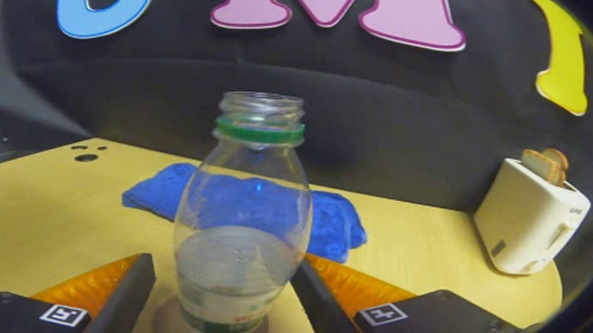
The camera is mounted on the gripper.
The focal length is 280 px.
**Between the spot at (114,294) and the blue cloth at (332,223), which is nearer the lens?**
The spot at (114,294).

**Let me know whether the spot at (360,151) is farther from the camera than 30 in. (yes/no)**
No.

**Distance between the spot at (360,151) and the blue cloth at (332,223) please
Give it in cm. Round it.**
~24 cm.

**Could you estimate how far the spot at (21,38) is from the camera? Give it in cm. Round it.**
~43 cm.

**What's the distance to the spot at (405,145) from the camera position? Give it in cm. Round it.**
~52 cm.

